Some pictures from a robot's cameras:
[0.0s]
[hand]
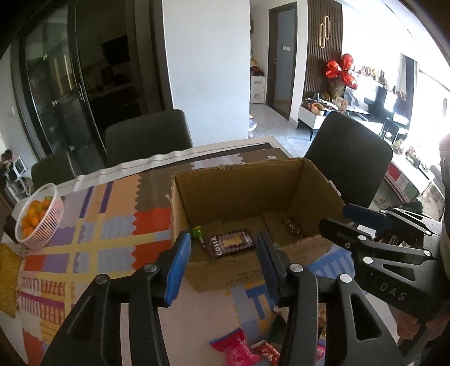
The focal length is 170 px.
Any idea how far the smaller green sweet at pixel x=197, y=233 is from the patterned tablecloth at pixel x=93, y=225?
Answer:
I get 11.9 inches.
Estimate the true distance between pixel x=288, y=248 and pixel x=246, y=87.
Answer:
That's roughly 51.5 inches.
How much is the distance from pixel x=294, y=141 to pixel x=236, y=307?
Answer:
approx 87.9 inches
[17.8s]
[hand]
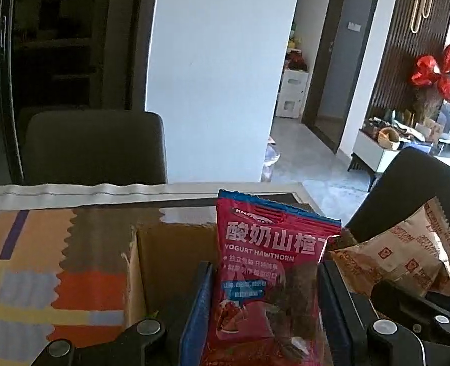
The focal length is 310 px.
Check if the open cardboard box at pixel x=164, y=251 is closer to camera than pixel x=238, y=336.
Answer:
no
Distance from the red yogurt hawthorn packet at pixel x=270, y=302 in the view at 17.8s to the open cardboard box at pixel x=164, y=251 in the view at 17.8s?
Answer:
Looks like 8.8 inches.
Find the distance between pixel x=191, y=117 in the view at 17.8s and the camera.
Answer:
About 53.8 inches from the camera.
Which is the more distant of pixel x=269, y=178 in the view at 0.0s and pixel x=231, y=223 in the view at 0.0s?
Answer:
I think pixel x=231, y=223 in the view at 0.0s.
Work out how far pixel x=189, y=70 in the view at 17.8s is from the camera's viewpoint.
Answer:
Around 49.4 inches.
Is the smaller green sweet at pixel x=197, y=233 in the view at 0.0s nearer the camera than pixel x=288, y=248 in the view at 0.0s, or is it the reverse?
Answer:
The nearer one is pixel x=288, y=248 in the view at 0.0s.
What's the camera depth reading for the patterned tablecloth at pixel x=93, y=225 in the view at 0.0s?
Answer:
14.2 inches, roughly.
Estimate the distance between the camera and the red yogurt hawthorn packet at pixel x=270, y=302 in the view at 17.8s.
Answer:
That's 4.2 inches.
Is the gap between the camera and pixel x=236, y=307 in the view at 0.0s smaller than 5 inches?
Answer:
no
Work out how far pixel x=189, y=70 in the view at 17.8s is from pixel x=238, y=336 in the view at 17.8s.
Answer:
Around 50.3 inches, point to point.
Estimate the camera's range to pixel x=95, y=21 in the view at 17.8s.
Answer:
The camera is 51.0 inches from pixel x=95, y=21 in the view at 17.8s.
